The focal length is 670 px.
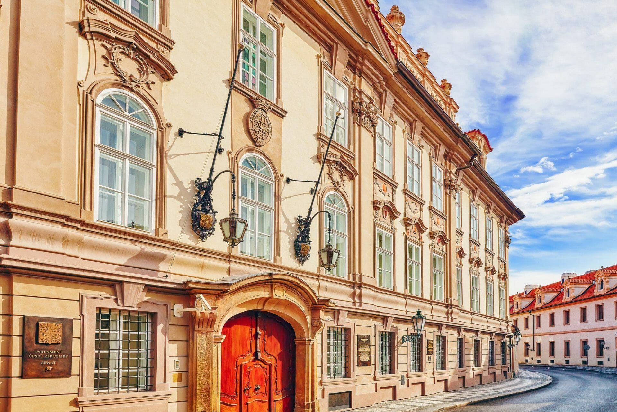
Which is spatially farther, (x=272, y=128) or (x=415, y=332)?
(x=415, y=332)

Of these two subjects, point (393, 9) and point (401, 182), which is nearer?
point (401, 182)

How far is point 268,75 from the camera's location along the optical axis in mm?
16469

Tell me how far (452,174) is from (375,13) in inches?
432

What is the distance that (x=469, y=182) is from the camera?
33.4 m

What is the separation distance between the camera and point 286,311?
15.7 m

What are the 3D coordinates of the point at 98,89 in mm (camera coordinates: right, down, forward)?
(-3567, -1976, 11312)

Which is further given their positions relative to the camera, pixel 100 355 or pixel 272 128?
pixel 272 128

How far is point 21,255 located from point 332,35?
12.2 metres

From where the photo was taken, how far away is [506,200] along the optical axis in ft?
133

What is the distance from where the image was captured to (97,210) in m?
11.3

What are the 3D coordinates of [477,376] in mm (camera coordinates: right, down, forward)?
(8109, 8186, 32031)

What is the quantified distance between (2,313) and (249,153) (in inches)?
280

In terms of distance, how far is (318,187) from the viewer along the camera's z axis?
18.1 metres

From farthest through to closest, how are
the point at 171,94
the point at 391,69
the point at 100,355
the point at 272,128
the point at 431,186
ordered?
the point at 431,186
the point at 391,69
the point at 272,128
the point at 171,94
the point at 100,355

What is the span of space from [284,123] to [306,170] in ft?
5.06

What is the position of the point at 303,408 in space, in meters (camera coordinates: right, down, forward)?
(-0.13, 4.96, 16.36)

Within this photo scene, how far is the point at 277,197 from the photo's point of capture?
16297 mm

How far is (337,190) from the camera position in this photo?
19156 mm

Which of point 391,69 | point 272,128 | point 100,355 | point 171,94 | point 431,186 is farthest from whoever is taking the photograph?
point 431,186

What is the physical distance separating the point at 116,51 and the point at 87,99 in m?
1.19

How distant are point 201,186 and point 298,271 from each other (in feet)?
14.6

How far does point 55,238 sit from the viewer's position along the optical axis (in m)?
10.2
